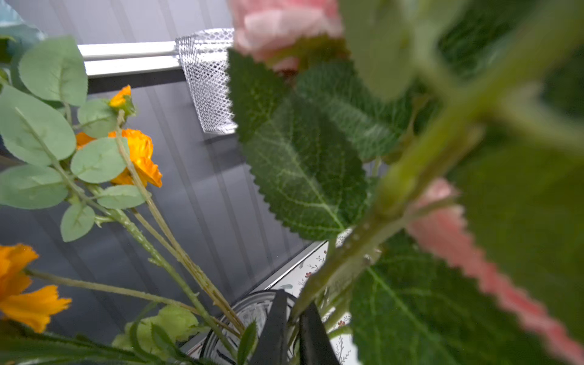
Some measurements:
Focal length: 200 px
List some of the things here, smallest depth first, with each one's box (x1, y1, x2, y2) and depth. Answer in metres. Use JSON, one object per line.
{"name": "green eucalyptus stem", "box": [15, 108, 110, 216], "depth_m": 0.148}
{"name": "green eucalyptus stem", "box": [111, 210, 235, 356], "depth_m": 0.165}
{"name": "orange artificial flower", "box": [109, 85, 131, 109], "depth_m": 0.174}
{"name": "orange artificial flower", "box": [76, 129, 162, 188], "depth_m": 0.189}

